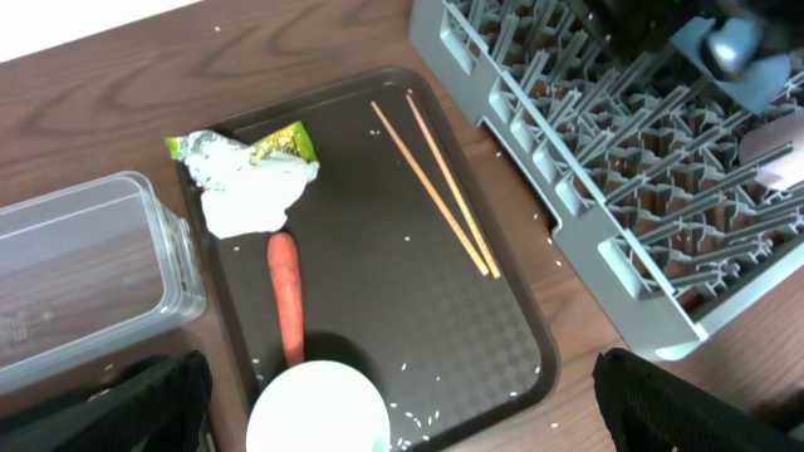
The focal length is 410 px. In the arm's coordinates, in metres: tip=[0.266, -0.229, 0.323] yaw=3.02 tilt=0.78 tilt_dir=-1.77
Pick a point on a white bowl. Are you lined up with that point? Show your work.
White bowl: at (319, 412)
Going straight down, the gripper lands at: (376, 362)
Gap right in the picture ≈ -0.050 m
Gap up in the picture ≈ -0.043 m
Picture right, in the arm's axes = (cos(yaw), sin(yaw)) = (cos(3.02), sin(3.02)) = (-0.993, 0.121)
Picture up, in the arm's axes = (-sin(yaw), cos(yaw)) = (-0.121, -0.993)
Move = gap right × picture right + gap up × picture up = -0.050 × (-0.993, 0.121) + (-0.043) × (-0.121, -0.993) = (0.055, 0.037) m
Goal = tip + move = (0.266, -0.229) + (0.055, 0.037) = (0.321, -0.192) m
Length of the move = √(0.055² + 0.037²) = 0.066 m
Lined up (within 0.02 m)? 0.066 ≥ 0.02, so no
